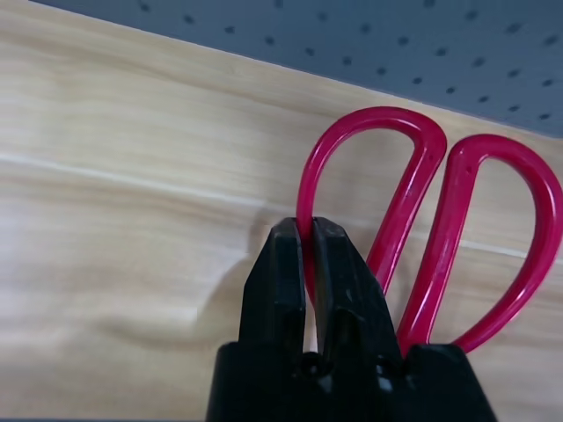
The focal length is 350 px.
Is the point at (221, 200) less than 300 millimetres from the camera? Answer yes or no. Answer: Yes
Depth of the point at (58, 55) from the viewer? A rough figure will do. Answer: From the lens, the point at (58, 55) is about 188 millimetres away.
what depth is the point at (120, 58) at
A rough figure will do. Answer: The point at (120, 58) sits 196 millimetres from the camera.
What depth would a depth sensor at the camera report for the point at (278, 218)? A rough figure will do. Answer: From the look of it, the point at (278, 218) is 180 millimetres from the camera.
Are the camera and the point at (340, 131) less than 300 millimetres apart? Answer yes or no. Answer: Yes
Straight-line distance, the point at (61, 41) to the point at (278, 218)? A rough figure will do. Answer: The point at (61, 41) and the point at (278, 218) are 156 millimetres apart.
